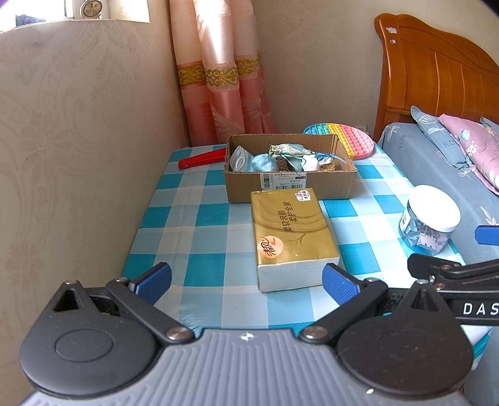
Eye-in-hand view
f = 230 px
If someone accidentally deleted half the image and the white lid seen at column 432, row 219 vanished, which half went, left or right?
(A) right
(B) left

A

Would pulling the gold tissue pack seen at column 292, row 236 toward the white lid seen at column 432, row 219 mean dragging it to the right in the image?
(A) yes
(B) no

A

